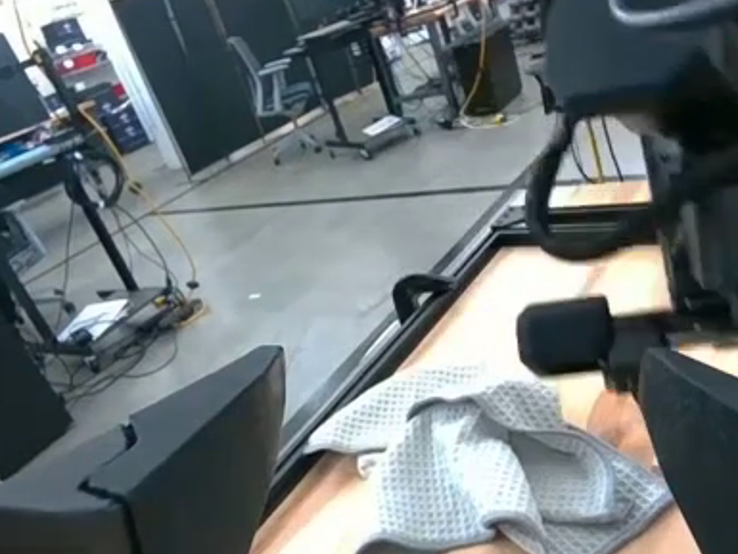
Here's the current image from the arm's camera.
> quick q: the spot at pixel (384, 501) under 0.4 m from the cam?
no
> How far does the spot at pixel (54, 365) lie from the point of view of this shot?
3140 mm
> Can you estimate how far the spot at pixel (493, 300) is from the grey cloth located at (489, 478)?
389 mm
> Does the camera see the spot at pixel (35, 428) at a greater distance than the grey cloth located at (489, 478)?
yes
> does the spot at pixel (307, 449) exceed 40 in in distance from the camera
no
